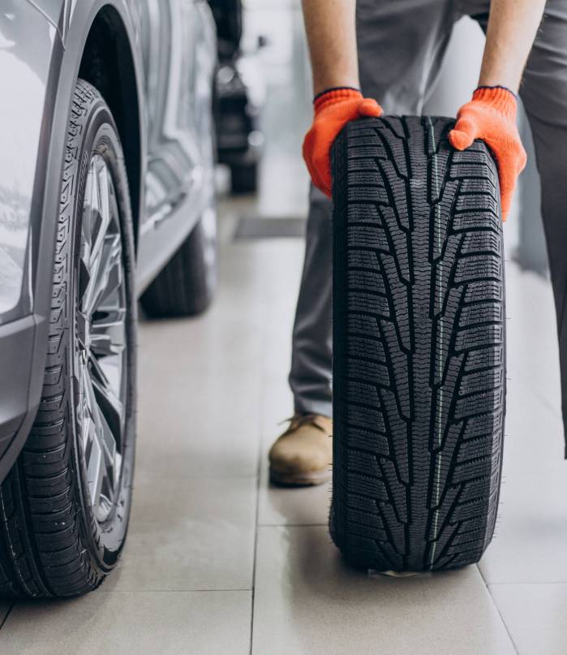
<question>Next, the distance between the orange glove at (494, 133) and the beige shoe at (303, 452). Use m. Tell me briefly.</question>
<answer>Roughly 0.73 m.</answer>
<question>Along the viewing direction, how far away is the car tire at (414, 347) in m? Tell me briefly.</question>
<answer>Approximately 1.89 m.</answer>
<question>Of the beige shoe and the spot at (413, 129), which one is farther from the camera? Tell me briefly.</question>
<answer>The beige shoe.</answer>
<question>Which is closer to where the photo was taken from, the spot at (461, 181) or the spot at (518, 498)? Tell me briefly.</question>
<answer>The spot at (461, 181), I think.</answer>
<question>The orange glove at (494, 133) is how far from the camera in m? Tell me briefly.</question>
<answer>About 1.97 m.</answer>
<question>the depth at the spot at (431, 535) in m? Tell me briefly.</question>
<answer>About 1.97 m from the camera.</answer>
